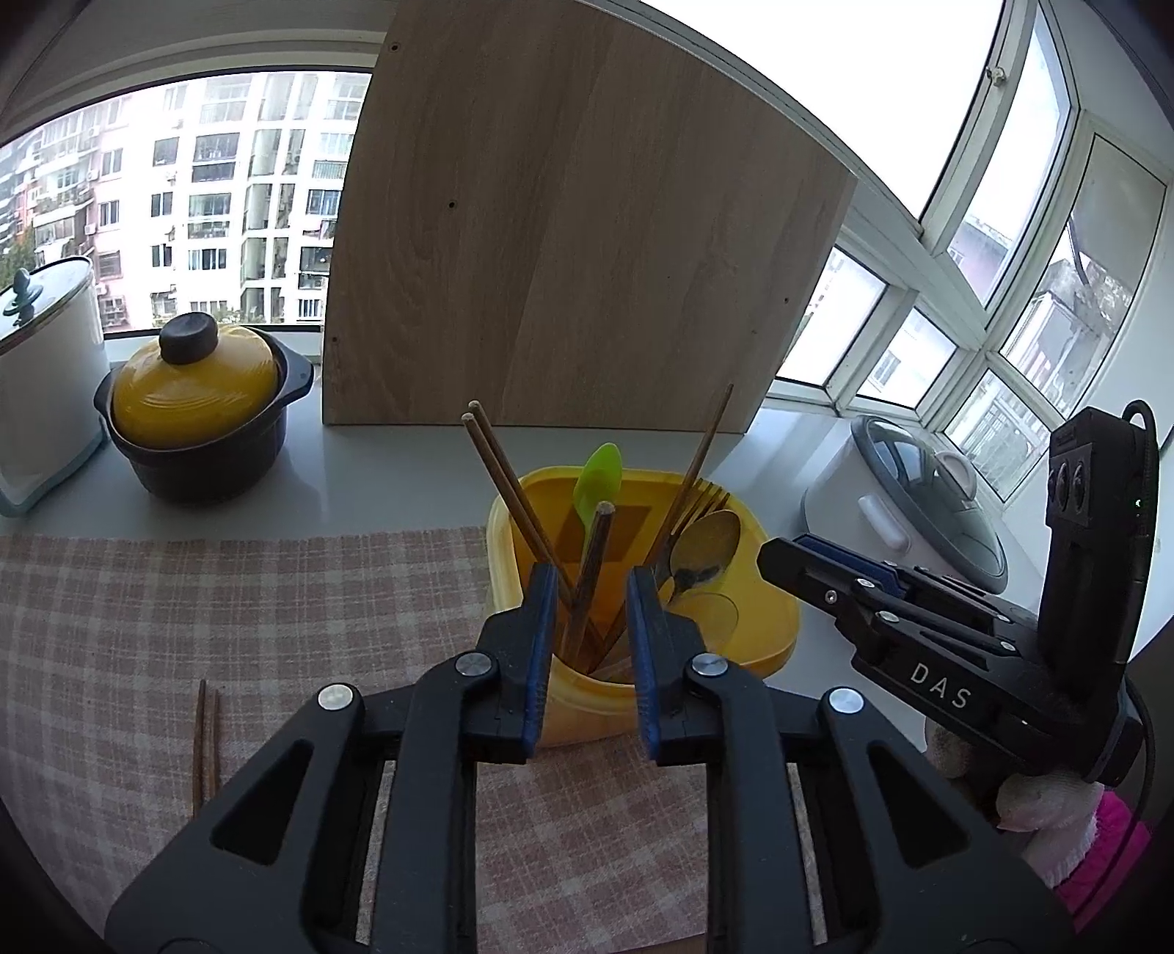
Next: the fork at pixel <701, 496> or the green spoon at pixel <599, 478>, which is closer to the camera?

Out of the fork at pixel <701, 496> and the green spoon at pixel <599, 478>, closest to the camera is the green spoon.

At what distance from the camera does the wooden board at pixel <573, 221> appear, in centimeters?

Along the camera's viewing axis, the wooden board at pixel <573, 221> is 34.7 cm out.

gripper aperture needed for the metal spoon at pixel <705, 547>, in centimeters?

From the image, the width of the metal spoon at pixel <705, 547> is estimated at 4.4 cm.

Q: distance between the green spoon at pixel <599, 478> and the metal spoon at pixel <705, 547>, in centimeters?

The actual distance between the green spoon at pixel <599, 478> and the metal spoon at pixel <705, 547> is close to 8.1 cm.

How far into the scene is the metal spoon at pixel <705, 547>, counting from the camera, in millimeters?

The range from the camera to the metal spoon at pixel <705, 547> is 244 mm.

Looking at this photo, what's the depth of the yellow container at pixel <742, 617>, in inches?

Measured from the camera, the yellow container at pixel <742, 617> is 8.9 in away.

